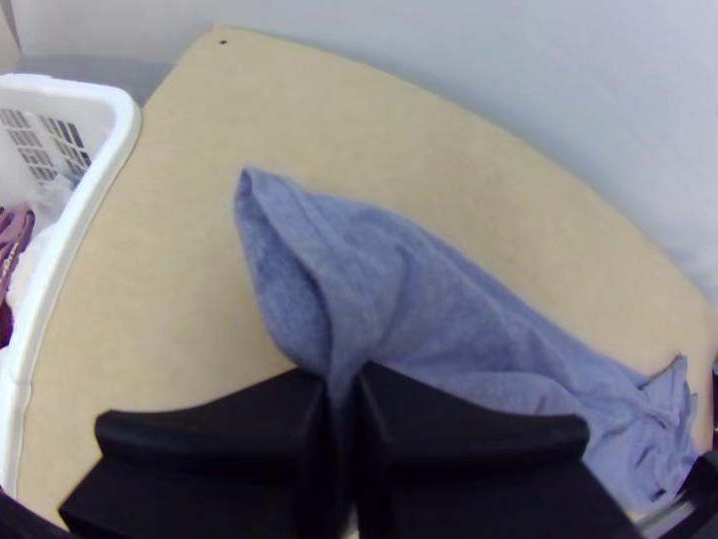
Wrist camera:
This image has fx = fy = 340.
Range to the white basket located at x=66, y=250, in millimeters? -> The camera is 164 millimeters from the white basket located at x=66, y=250.
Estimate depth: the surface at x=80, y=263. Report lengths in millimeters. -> The surface at x=80, y=263 sits about 172 millimeters away.
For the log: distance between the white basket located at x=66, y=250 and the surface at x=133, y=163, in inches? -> It's about 3.1 inches.
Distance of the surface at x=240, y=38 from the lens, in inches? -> It's 10.3 inches away.
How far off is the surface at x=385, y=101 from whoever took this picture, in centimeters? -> I'd say 27.9 centimeters.
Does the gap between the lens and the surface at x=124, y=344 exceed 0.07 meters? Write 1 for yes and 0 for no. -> 1
